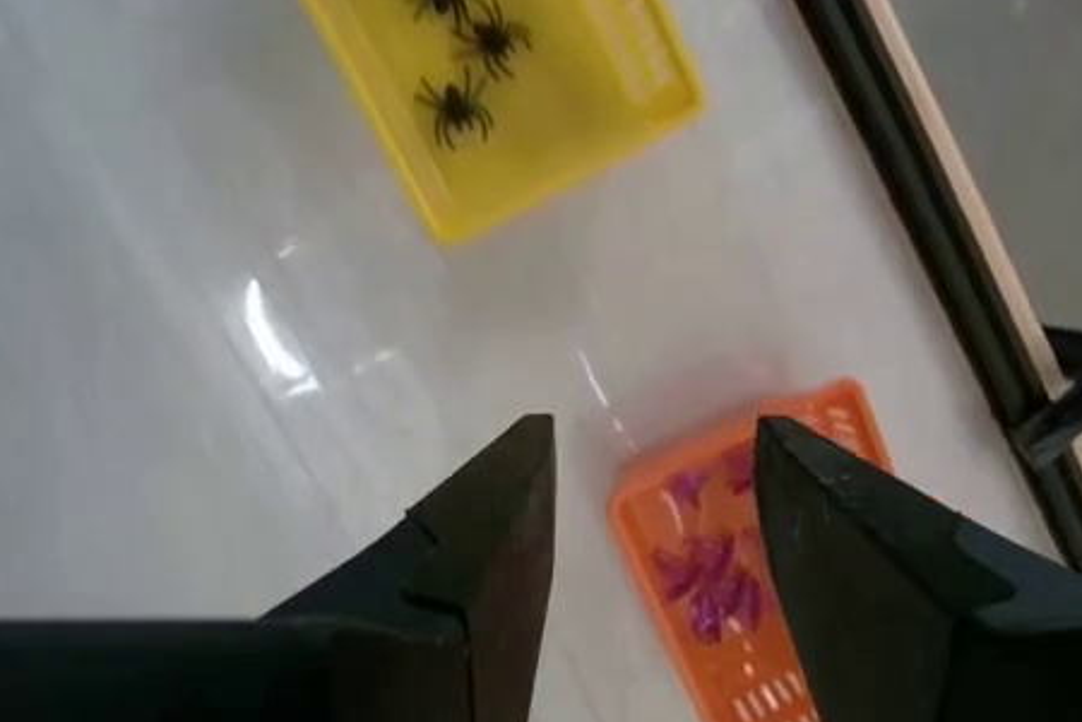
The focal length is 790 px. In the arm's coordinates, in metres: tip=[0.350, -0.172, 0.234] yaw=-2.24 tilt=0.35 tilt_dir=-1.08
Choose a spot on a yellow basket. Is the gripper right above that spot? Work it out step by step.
Yellow basket: at (602, 90)
Where the gripper would land: (548, 349)
Error right in the image ≈ 0.021 m
Error up in the image ≈ 0.110 m
Image right, in the arm's axes = (cos(yaw), sin(yaw)) = (cos(-2.24), sin(-2.24)) = (-0.620, -0.784)
Image up, in the arm's axes = (-sin(yaw), cos(yaw)) = (0.784, -0.620)
Move = error right · image right + error up · image up = 0.021 · (-0.620, -0.784) + 0.110 · (0.784, -0.620) = (0.073, -0.085) m
Target = tip + move = (0.350, -0.172) + (0.073, -0.085) = (0.423, -0.257) m
Distance to move = √(0.073² + (-0.085)²) = 0.112 m
Lined up (within 0.02 m)? 0.112 ≥ 0.02, so no
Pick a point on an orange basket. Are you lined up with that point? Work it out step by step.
Orange basket: at (684, 501)
Where the gripper would land: (548, 349)
Error right in the image ≈ 0.062 m
Error up in the image ≈ -0.071 m
Image right, in the arm's axes = (cos(yaw), sin(yaw)) = (cos(-2.24), sin(-2.24)) = (-0.620, -0.784)
Image up, in the arm's axes = (-sin(yaw), cos(yaw)) = (0.784, -0.620)
Move = error right · image right + error up · image up = 0.062 · (-0.620, -0.784) + (-0.071) · (0.784, -0.620) = (-0.094, -0.005) m
Target = tip + move = (0.350, -0.172) + (-0.094, -0.005) = (0.256, -0.177) m
Distance to move = √((-0.094)² + (-0.005)²) = 0.094 m
Lined up (within 0.02 m)? 0.094 ≥ 0.02, so no
